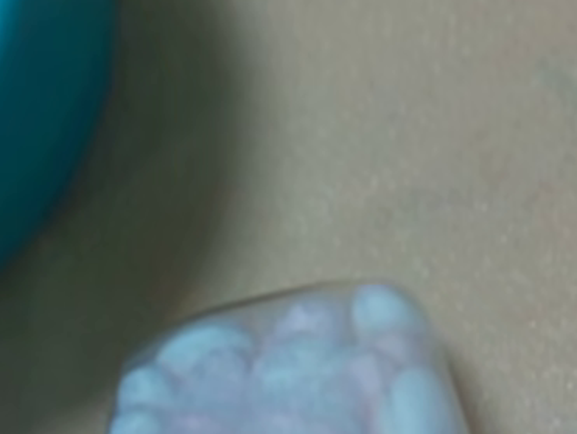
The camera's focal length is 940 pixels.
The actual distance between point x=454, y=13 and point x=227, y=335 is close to three inches.
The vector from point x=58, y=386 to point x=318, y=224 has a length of two inches.
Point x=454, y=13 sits six inches from the camera.
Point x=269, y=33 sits six inches from the camera.
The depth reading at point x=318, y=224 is six inches.
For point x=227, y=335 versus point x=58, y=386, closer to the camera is point x=227, y=335.
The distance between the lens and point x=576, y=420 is six inches.
